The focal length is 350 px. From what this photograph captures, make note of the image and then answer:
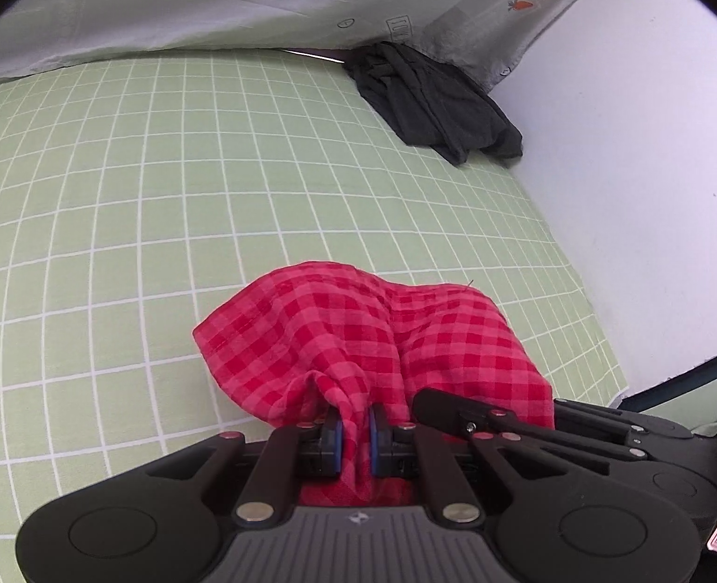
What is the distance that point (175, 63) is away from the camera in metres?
0.351

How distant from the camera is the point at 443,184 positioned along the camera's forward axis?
1.422 feet

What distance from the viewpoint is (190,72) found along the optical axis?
1.149 ft

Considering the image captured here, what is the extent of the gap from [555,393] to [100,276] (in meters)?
0.443

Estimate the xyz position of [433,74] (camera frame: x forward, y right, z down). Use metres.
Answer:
(0.494, 0.125, -0.371)

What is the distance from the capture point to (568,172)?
0.484 m

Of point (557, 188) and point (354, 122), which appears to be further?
point (557, 188)

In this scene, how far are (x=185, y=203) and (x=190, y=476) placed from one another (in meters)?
0.239

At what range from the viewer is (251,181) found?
0.292 meters

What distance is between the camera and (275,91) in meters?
0.392

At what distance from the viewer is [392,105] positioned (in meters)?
0.454

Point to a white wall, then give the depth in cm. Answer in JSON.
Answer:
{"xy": [638, 175], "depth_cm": 37.5}

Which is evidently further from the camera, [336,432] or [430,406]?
[430,406]

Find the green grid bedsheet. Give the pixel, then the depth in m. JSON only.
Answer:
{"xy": [171, 222], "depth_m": 0.237}

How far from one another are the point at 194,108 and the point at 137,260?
8.35 inches

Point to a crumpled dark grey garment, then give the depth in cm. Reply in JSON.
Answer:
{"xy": [432, 105], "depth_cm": 47.1}

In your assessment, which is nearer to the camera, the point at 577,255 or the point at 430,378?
the point at 430,378

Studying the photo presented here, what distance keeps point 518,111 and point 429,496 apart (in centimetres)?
68.7

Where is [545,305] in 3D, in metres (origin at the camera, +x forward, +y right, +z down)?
(0.407, 0.244, 0.014)

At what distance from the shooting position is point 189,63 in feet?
1.186
